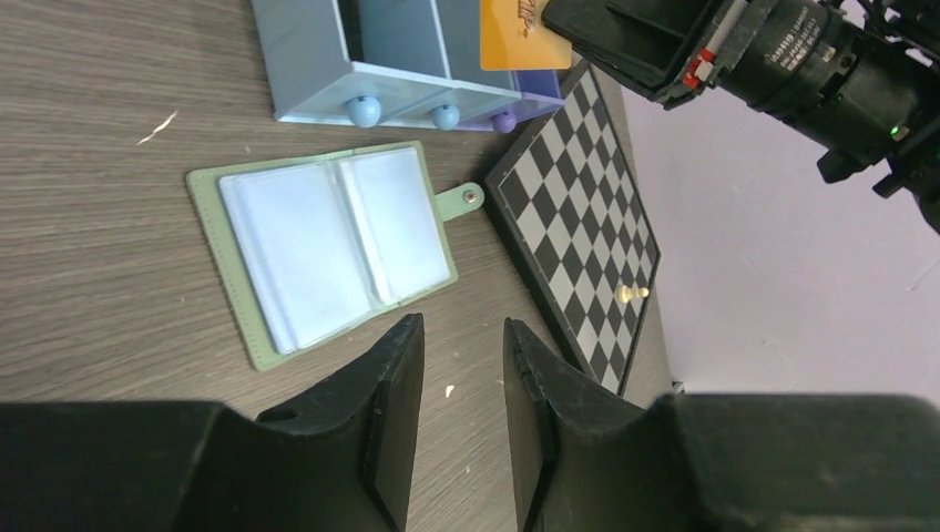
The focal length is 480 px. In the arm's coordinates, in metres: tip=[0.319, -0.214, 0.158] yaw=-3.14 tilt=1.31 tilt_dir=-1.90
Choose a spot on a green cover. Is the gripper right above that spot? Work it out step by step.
Green cover: at (265, 357)
Where the gripper would land: (240, 354)
Offset right in the picture ~ 0.012 m
Offset up in the picture ~ 0.000 m
Picture right, in the arm's axes = (cos(yaw), sin(yaw)) = (cos(-3.14), sin(-3.14)) = (-1.000, -0.002)
Picture up, in the arm's axes = (-sin(yaw), cos(yaw)) = (0.002, -1.000)
Move = offset right * picture right + offset up * picture up = 0.012 * (-1.000, -0.002) + 0.000 * (0.002, -1.000) = (-0.012, 0.000) m
Goal = tip + move = (0.319, -0.214) + (-0.012, 0.000) = (0.307, -0.214) m
Length of the move = sqrt((-0.012)**2 + 0.000**2) = 0.012 m
Lined up (within 0.02 m)? 0.012 < 0.02, so yes
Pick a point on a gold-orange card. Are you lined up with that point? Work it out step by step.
Gold-orange card: at (520, 47)
Where the gripper would land: (240, 354)
Offset right in the picture ~ 0.082 m
Offset up in the picture ~ 0.175 m
Picture right, in the arm's axes = (cos(yaw), sin(yaw)) = (cos(-3.14), sin(-3.14)) = (-1.000, -0.002)
Picture up, in the arm's axes = (-sin(yaw), cos(yaw)) = (0.002, -1.000)
Move = offset right * picture right + offset up * picture up = 0.082 * (-1.000, -0.002) + 0.175 * (0.002, -1.000) = (-0.082, -0.175) m
Goal = tip + move = (0.319, -0.214) + (-0.082, -0.175) = (0.237, -0.389) m
Length of the move = sqrt((-0.082)**2 + (-0.175)**2) = 0.193 m
Lined up (within 0.02 m)? 0.193 >= 0.02, so no
